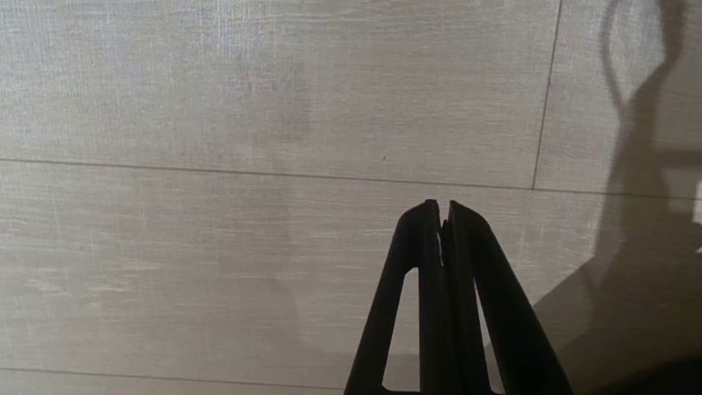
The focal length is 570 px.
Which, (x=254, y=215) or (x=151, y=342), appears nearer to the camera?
(x=254, y=215)

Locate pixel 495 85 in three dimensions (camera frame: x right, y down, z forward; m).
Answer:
(0.106, -0.081, 0.418)

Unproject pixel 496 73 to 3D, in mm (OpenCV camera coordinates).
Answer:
(106, -89, 415)

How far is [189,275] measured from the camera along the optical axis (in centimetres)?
48.7

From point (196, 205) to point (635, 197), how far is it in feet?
1.135

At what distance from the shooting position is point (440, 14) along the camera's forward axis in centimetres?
40.6

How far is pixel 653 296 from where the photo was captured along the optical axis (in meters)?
0.456

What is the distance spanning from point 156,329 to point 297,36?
278 mm

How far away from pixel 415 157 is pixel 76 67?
10.16 inches

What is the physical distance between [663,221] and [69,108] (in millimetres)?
467

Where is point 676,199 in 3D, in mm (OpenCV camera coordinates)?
(255, 1, 430)

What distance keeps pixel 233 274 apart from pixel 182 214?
64 millimetres

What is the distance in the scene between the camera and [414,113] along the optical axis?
429 millimetres

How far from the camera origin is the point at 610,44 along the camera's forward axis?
401 mm

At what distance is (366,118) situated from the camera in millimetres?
434

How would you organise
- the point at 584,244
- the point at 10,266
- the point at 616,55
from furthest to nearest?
1. the point at 10,266
2. the point at 584,244
3. the point at 616,55

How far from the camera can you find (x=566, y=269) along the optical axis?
0.456m

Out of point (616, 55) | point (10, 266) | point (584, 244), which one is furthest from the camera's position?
point (10, 266)

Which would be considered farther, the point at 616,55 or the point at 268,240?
the point at 268,240

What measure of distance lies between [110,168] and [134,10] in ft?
0.398

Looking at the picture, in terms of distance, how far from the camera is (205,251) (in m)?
0.479

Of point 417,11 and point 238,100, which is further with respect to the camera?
point 238,100

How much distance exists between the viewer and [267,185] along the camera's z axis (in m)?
0.457
